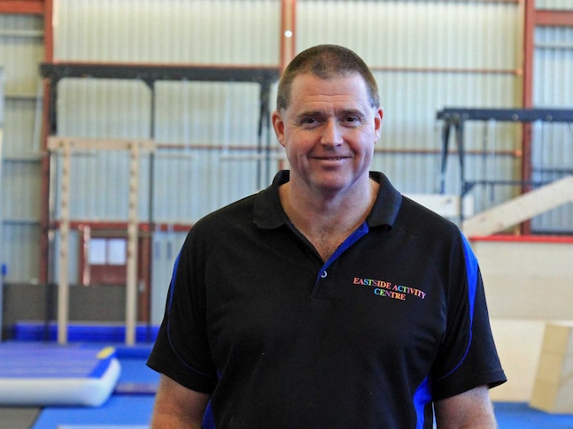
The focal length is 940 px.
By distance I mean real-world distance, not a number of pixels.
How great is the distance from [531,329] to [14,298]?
6179 millimetres

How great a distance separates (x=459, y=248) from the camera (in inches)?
73.6

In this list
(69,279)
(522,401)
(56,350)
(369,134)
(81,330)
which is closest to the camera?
(369,134)

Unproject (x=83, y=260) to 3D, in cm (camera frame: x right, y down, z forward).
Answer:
(-277, 63, 1289)

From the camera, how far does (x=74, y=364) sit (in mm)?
7539

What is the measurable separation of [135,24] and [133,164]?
4839 mm

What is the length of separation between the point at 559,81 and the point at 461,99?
1458mm

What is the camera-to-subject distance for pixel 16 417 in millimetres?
6400

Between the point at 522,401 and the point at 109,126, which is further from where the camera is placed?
the point at 109,126

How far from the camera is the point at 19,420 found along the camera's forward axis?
247 inches

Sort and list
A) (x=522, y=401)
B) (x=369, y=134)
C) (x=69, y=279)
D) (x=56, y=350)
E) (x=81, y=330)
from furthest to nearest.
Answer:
(x=69, y=279) > (x=81, y=330) > (x=56, y=350) > (x=522, y=401) > (x=369, y=134)

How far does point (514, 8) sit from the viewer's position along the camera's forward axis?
1380cm

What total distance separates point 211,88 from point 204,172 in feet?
4.06

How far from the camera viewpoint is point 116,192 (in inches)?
528

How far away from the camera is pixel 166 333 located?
194cm

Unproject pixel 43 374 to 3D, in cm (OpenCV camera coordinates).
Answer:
(-182, 120, 707)

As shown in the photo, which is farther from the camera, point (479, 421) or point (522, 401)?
point (522, 401)

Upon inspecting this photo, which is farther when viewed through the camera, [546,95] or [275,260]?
[546,95]

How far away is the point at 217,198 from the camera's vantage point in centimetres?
1357

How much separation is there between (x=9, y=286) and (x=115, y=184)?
3.04 meters

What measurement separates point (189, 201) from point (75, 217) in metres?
1.61

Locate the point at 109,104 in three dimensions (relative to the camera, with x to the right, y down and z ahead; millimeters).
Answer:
(-2524, -1565, 13455)

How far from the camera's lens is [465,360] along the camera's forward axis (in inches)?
72.2
